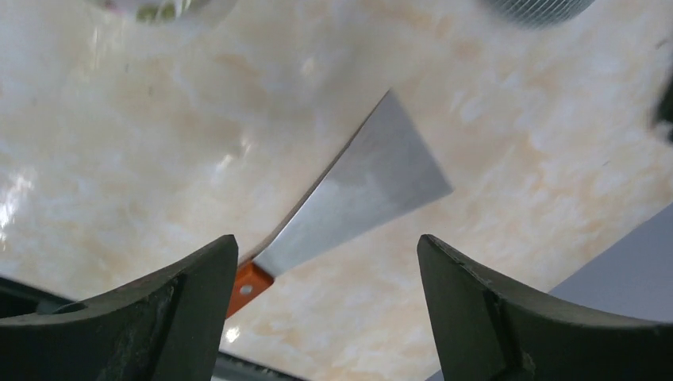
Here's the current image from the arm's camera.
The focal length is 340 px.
Question: Is the scraper at pixel (382, 178) on the gripper's line, within 0.7 inches?
Options: Yes | No
Answer: No

Question: The scraper at pixel (382, 178) is how far from the camera?
Options: 18.0 inches | 8.2 inches
Answer: 8.2 inches

